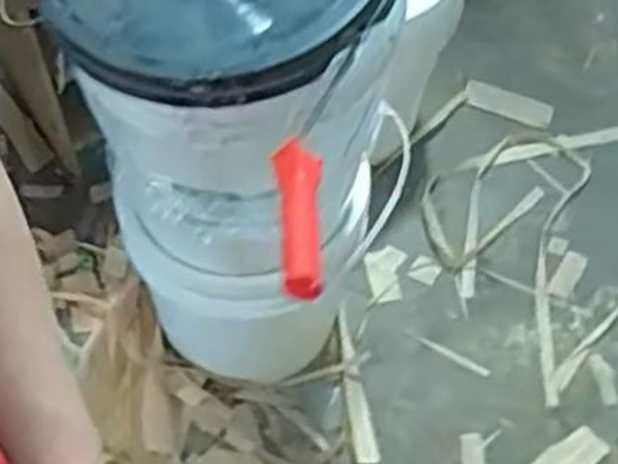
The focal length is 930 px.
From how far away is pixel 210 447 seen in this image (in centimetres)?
137.3

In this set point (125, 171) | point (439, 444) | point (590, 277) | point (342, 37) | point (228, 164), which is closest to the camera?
point (342, 37)

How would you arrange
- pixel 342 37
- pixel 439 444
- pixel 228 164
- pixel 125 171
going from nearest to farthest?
pixel 342 37 → pixel 228 164 → pixel 125 171 → pixel 439 444

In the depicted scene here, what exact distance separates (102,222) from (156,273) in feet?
1.453

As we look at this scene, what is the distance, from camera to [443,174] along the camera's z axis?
64.82 inches

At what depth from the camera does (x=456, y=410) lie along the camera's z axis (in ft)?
4.727

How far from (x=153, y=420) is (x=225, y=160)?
0.642 meters

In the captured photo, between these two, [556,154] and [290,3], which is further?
[556,154]

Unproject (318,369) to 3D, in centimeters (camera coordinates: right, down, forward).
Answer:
(1.3, 20.8, 143.2)

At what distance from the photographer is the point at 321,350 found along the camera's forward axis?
1424mm

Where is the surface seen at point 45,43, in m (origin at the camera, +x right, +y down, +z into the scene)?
(-0.358, -0.257, 1.227)

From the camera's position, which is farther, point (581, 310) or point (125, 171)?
point (581, 310)

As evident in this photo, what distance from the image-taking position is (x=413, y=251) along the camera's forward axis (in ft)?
5.180

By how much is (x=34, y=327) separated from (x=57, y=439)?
0.058 m

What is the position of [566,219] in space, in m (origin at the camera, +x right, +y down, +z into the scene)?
(0.427, -0.022, 1.610)

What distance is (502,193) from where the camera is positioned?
5.394 feet

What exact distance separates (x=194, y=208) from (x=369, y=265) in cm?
64.6

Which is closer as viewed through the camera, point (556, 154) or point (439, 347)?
point (439, 347)

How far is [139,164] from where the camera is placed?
0.927 meters

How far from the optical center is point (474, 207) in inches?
63.88

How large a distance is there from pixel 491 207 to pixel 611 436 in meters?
0.416

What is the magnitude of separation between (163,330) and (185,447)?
0.190 m

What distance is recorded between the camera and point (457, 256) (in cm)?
156.7
